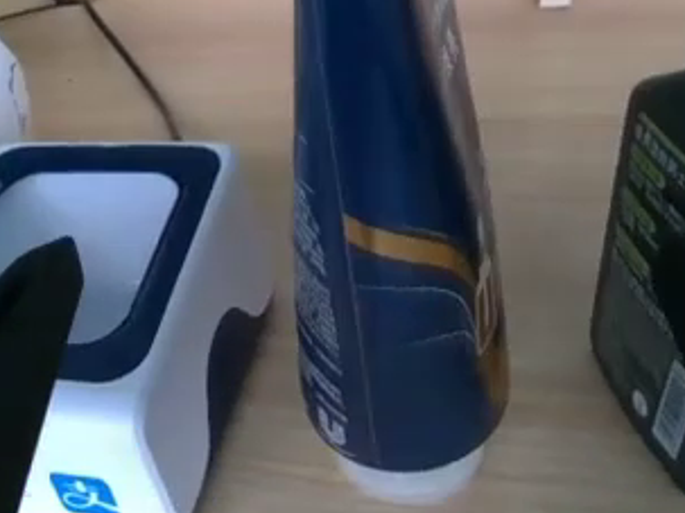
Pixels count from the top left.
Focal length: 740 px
**Question:** Could you estimate how far the spot at pixel (x=437, y=224) is from the camera (cm)? Answer in JSON.
**Answer:** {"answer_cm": 15.0}

**Question:** How far into the scene is the spot at pixel (x=385, y=245), counting from the camera (cm)? Answer in JSON.
**Answer:** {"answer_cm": 15.0}

**Question:** How much distance separates the camera from the spot at pixel (x=21, y=446) (cm)? Answer in JSON.
**Answer:** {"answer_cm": 9.4}

**Question:** depth check: the spot at pixel (x=267, y=394) vs the spot at pixel (x=446, y=364), which is farther
Answer in JSON.
**Answer:** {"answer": "spot at pixel (x=267, y=394)"}

